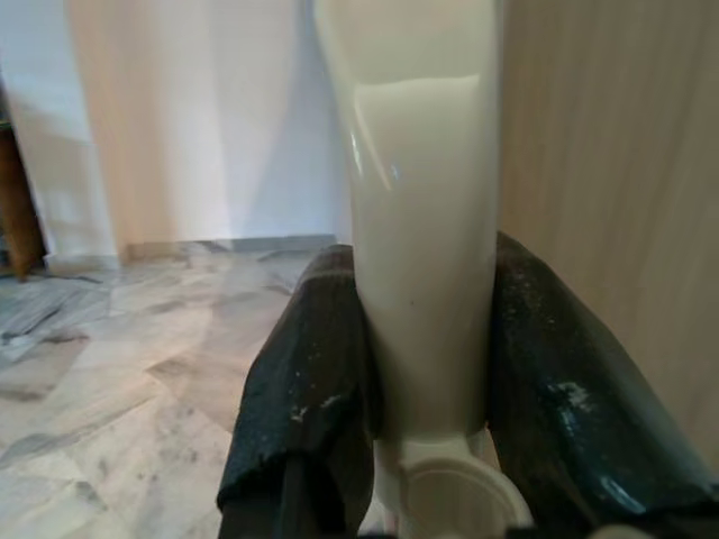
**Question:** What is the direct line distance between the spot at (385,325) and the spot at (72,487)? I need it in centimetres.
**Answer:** 122.5

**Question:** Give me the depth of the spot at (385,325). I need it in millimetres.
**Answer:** 64

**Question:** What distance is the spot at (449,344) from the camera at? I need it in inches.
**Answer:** 2.5

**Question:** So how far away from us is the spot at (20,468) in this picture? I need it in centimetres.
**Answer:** 104.4

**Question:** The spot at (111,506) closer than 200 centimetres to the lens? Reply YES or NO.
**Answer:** YES.

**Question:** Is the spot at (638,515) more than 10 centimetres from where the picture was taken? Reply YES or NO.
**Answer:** NO.

